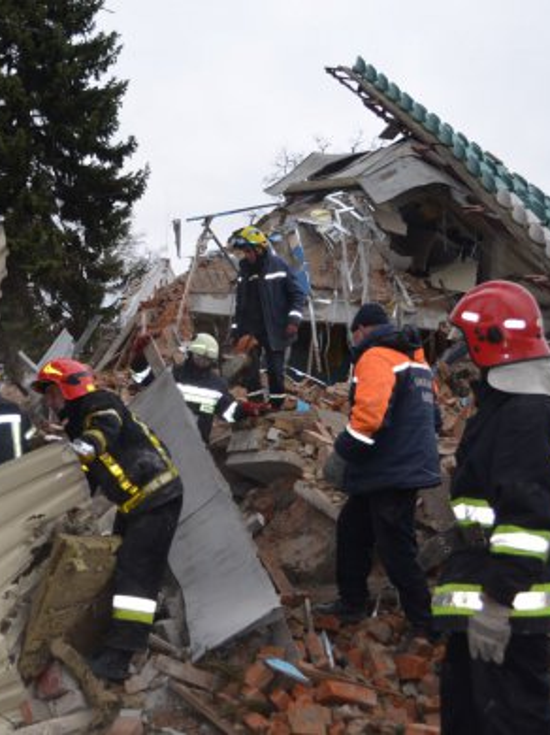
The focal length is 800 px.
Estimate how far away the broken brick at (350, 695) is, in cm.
367.6
